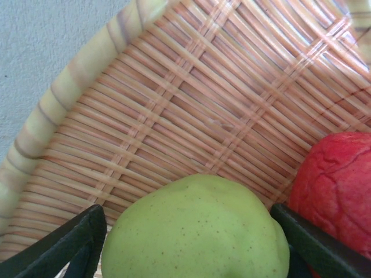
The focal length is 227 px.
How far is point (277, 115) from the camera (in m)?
0.098
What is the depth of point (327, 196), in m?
0.071
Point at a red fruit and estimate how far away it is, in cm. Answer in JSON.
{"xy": [337, 185], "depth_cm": 6.9}
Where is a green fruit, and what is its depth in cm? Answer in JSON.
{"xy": [197, 231], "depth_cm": 6.6}
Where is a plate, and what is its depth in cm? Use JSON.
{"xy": [174, 104], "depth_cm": 9.0}
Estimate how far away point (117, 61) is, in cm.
7.5
